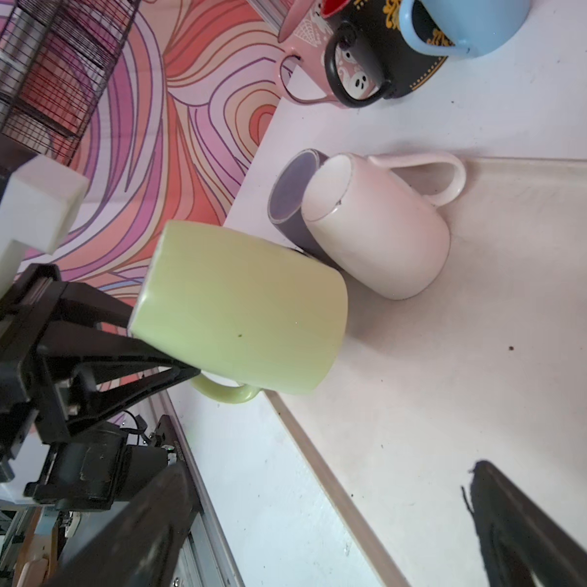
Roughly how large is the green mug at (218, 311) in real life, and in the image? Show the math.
Actual size ≈ 10.3 cm
Opposite edges: (143, 284), (336, 355)
Apparent size = √((336 − 143)² + (355 − 284)²) = 206 px
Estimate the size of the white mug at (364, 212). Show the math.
Actual size ≈ 11.6 cm
Opposite edges: (303, 197), (449, 233)
Apparent size = √((449 − 303)² + (233 − 197)²) = 150 px
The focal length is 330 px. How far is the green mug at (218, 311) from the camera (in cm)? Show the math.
Distance = focal length × actual size / apparent size = 330 × 10.3 / 206 = 16.5 cm
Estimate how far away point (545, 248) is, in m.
0.209
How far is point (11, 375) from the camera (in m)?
0.143
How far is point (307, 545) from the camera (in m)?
0.264
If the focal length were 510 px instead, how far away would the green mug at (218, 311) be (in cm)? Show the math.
Distance = focal length × actual size / apparent size = 510 × 10.3 / 206 = 25.5 cm
